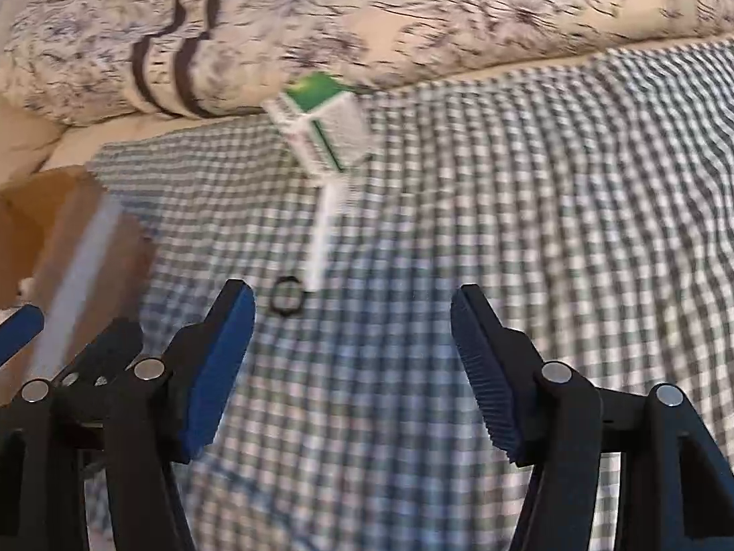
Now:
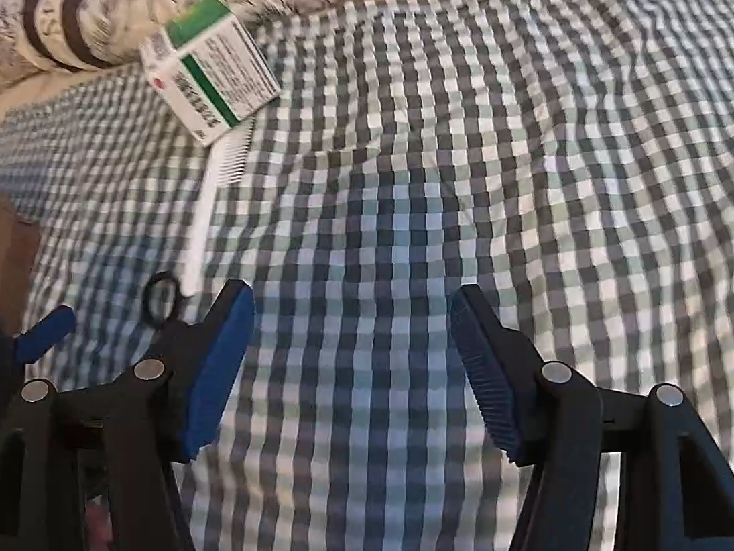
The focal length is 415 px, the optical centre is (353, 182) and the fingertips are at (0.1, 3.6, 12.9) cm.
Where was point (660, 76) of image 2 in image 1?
[649, 137]
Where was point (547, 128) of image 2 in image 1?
[565, 177]
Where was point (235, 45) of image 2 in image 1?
[346, 113]
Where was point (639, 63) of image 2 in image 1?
[633, 128]
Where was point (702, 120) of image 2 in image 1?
[678, 167]
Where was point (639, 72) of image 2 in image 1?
[633, 135]
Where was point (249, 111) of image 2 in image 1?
[353, 162]
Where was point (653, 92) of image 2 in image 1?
[642, 149]
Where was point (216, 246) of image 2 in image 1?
[332, 258]
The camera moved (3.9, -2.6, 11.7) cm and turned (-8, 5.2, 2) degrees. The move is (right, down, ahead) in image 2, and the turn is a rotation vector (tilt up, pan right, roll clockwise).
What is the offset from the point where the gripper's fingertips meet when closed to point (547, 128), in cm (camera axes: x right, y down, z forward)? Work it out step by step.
Same point in image 1: (565, 177)
Lens distortion: too large to triangulate
Estimated depth: about 23.7 cm
Right of the camera: about 12.1 cm
Down from the camera: about -3.3 cm
From the fingertips = (right, down, depth) - fingertips = (12.1, -3.3, 23.7) - (0.1, 3.6, 12.9) = (12.0, -6.9, 10.8) cm
Is that point where the fingertips would close? no
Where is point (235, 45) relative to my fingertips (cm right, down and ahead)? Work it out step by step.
Same point in image 1: (346, 113)
Lens distortion: too large to triangulate
Estimated depth: about 27.6 cm
Right of the camera: about -8.4 cm
Down from the camera: about -9.7 cm
From the fingertips = (right, down, depth) - fingertips = (-8.4, -9.7, 27.6) - (0.1, 3.6, 12.9) = (-8.5, -13.3, 14.7) cm
Is that point where the fingertips would close? no
